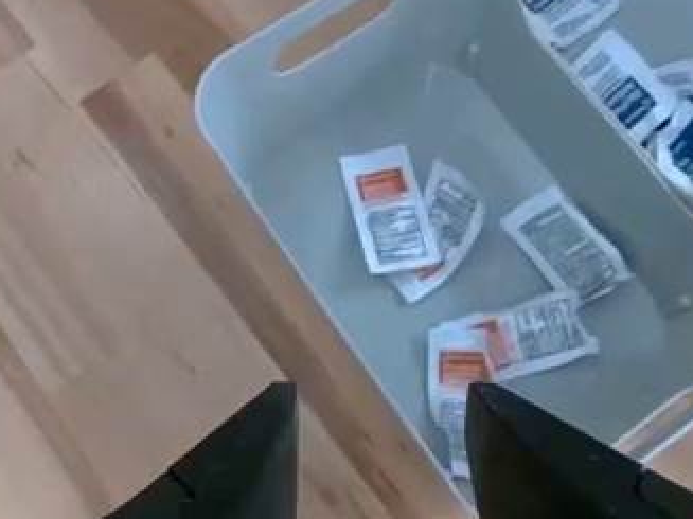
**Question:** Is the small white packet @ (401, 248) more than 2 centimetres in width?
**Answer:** yes

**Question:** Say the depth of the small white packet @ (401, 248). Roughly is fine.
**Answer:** 30 centimetres

